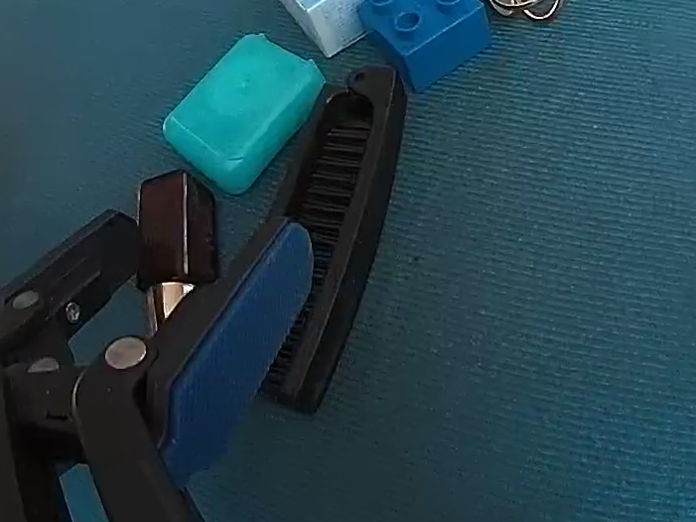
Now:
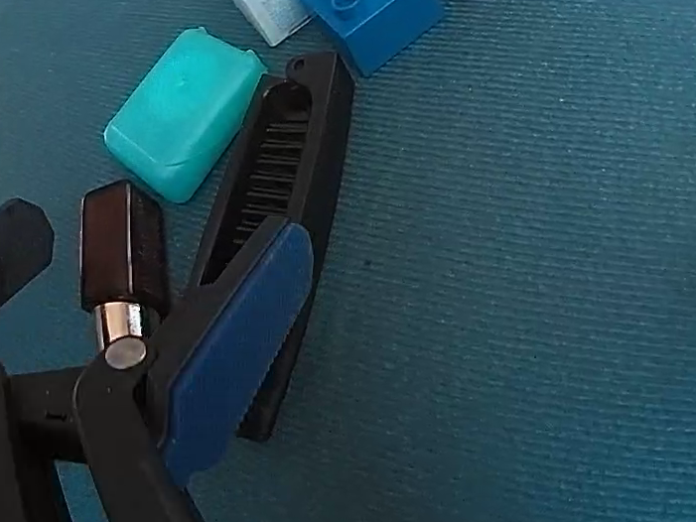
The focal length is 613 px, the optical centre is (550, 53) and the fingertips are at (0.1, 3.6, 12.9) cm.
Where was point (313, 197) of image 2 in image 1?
[372, 197]
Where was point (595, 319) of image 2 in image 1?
[617, 316]
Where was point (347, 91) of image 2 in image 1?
[401, 105]
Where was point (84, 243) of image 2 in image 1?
[142, 227]
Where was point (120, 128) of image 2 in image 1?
[181, 121]
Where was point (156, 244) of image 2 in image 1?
[209, 231]
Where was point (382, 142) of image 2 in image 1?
[432, 152]
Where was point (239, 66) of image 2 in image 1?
[300, 74]
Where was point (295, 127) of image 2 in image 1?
[356, 133]
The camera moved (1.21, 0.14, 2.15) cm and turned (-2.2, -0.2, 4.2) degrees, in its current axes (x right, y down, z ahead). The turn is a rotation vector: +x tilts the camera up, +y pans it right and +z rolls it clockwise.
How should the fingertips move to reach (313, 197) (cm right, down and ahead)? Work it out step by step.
Match in image 1: (372, 197)
Lens distortion: too large to triangulate
Estimated depth: about 13.3 cm
Right of the camera: about -5.5 cm
Down from the camera: about 3.4 cm
Offset = (right, down, depth) - fingertips = (-5.5, 3.4, 13.3) - (0.1, 3.6, 12.9) = (-5.6, -0.2, 0.4) cm
Between the fingers? no
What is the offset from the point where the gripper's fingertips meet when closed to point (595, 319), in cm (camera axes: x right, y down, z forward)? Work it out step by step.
Match in image 1: (617, 316)
Lens distortion: too large to triangulate
Estimated depth: about 12.1 cm
Right of the camera: about 1.0 cm
Down from the camera: about 5.6 cm
Offset = (right, down, depth) - fingertips = (1.0, 5.6, 12.1) - (0.1, 3.6, 12.9) = (0.9, 2.0, -0.8) cm
Between the fingers? maybe
